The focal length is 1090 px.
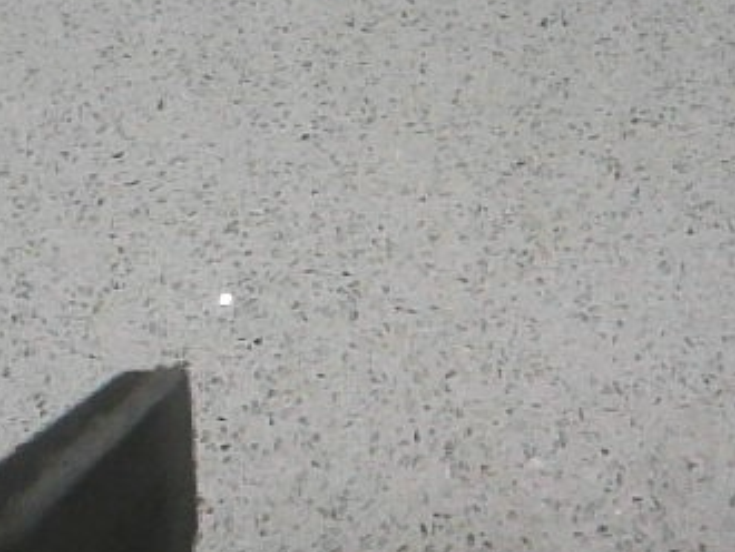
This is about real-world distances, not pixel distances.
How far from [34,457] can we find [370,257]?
0.224 meters

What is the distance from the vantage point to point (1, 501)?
0.088 metres

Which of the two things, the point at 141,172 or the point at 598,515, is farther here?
the point at 141,172

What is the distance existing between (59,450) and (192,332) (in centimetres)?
21.5

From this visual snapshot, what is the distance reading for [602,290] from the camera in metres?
0.304

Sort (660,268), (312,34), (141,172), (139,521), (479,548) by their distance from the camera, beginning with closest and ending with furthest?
(139,521)
(479,548)
(660,268)
(141,172)
(312,34)

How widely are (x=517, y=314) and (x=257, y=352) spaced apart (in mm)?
72

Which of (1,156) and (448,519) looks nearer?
(448,519)

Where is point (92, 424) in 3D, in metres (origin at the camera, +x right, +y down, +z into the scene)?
(-0.024, 0.013, 0.102)

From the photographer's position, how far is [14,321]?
0.318 meters

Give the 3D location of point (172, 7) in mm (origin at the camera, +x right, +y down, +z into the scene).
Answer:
(-66, -91, 373)

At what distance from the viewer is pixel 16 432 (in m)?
0.301

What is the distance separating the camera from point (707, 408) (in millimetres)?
284

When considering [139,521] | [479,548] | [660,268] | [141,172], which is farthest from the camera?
[141,172]

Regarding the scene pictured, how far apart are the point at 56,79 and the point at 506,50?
145 millimetres

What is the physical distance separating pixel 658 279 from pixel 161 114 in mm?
162

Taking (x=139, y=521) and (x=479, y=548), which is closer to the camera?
(x=139, y=521)

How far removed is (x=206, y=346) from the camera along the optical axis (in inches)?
12.13

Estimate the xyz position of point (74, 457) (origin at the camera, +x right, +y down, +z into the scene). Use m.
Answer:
(-0.024, 0.015, 0.096)

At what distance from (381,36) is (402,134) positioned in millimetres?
42

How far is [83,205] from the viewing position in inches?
13.19

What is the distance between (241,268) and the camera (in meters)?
0.319

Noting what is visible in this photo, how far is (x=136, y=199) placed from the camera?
1.098ft
